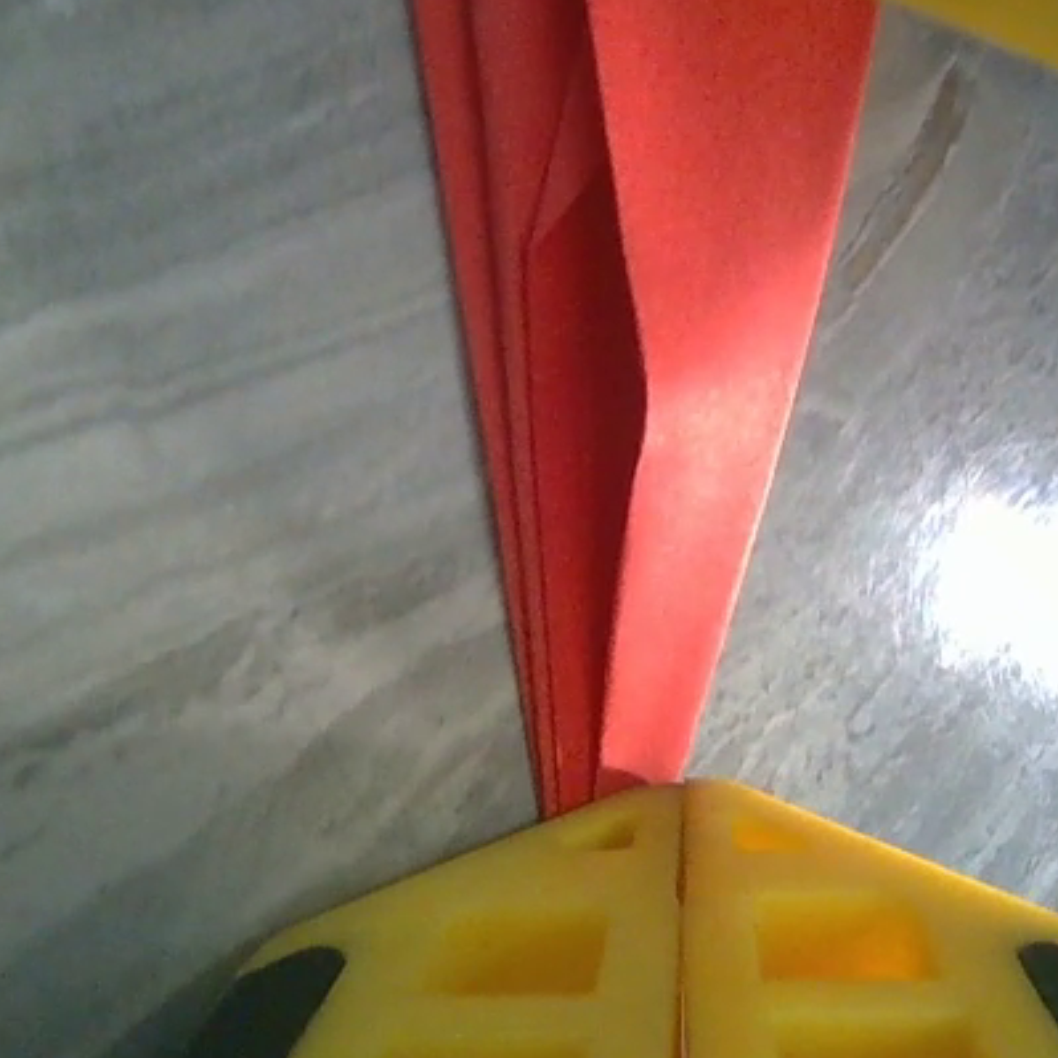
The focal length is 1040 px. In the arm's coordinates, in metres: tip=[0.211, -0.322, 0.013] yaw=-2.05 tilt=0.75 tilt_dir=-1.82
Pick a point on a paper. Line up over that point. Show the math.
Paper: pixel (643, 86)
Spot straight below the gripper: (660, 833)
Error right in the image ≈ -0.005 m
Error up in the image ≈ 0.064 m
Image right, in the arm's axes = (cos(yaw), sin(yaw)) = (cos(-2.05), sin(-2.05)) = (-0.461, -0.887)
Image up, in the arm's axes = (-sin(yaw), cos(yaw)) = (0.887, -0.461)
Move = error right · image right + error up · image up = -0.005 · (-0.461, -0.887) + 0.064 · (0.887, -0.461) = (0.059, -0.025) m
New position = tip + move = (0.211, -0.322) + (0.059, -0.025) = (0.270, -0.347) m
Length of the move = √(0.059² + (-0.025)²) = 0.064 m
Lined up to begin with (within 0.02 m)? 0.064 ≥ 0.02, so no
